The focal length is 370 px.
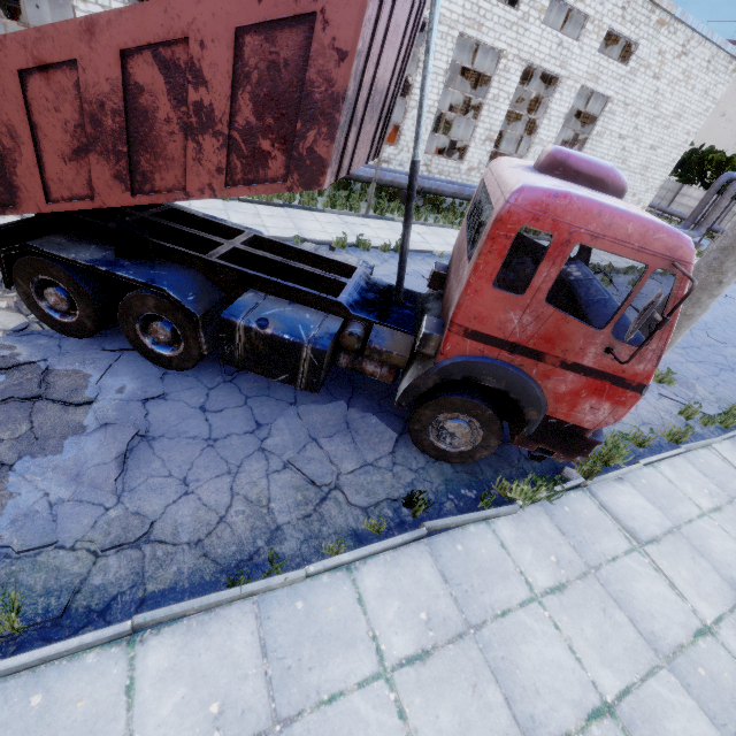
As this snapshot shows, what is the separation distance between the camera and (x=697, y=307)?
4527 millimetres

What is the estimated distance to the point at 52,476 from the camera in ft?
13.1

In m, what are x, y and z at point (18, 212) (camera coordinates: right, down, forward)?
(-4.07, -1.82, 4.29)

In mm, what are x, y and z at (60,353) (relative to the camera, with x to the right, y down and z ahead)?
(-4480, -209, 5359)

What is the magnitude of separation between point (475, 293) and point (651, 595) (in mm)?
4443

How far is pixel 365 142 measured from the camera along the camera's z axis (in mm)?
4547

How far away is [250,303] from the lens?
4.83 meters

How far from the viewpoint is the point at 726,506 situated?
6273 millimetres

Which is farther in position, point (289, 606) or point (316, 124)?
point (289, 606)

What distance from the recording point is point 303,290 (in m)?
5.05

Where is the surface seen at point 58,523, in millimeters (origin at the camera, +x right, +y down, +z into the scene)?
(-3079, 1548, 3656)

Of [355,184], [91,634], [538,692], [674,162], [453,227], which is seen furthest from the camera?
[674,162]

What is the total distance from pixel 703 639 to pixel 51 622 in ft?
22.3

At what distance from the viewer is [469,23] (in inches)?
679

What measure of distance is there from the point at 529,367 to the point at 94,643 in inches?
188

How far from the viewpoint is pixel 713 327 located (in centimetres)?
1426

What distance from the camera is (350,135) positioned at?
3.62 metres

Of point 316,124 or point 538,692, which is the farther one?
point 538,692

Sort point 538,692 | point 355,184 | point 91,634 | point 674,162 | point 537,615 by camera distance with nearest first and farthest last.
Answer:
point 91,634 < point 538,692 < point 537,615 < point 355,184 < point 674,162

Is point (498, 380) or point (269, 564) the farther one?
point (498, 380)

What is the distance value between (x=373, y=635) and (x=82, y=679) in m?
2.39

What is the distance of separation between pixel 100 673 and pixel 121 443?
222 centimetres

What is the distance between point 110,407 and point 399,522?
13.2ft
